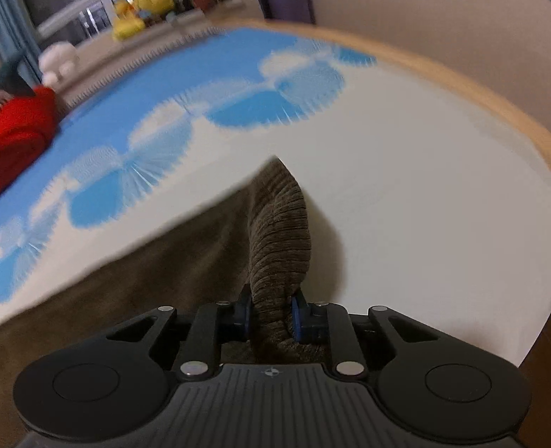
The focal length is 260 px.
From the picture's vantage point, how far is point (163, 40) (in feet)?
3.259

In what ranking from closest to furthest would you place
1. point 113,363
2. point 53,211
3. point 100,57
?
point 113,363
point 53,211
point 100,57

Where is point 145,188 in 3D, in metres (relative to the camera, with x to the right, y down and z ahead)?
(-0.199, -0.056, 0.369)

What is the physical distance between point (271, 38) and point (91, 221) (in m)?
0.725

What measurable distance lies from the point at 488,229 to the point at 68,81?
1.564 meters

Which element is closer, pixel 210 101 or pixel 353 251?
pixel 353 251

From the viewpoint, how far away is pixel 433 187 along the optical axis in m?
0.273

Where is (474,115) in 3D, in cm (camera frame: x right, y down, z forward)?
(35.0, -19.3, 34.1)

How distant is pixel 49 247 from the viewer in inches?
13.65

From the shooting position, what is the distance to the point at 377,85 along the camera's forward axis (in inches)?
16.74

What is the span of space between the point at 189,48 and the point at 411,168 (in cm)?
103.2

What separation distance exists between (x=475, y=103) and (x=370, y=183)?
33.7 centimetres

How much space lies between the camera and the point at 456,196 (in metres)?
0.259

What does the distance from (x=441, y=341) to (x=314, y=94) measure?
0.456 metres

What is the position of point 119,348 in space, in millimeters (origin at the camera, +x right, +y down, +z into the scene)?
(-43, 34, 58)

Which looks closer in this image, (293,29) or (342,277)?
(342,277)

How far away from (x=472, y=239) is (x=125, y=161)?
1.814 ft

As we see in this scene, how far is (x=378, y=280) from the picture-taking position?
0.736 feet

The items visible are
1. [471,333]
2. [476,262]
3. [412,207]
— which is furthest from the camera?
[412,207]

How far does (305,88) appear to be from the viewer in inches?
17.73

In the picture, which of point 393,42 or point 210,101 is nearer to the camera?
point 210,101

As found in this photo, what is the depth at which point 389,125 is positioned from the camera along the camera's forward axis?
0.351m

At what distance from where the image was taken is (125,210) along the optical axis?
1.148ft
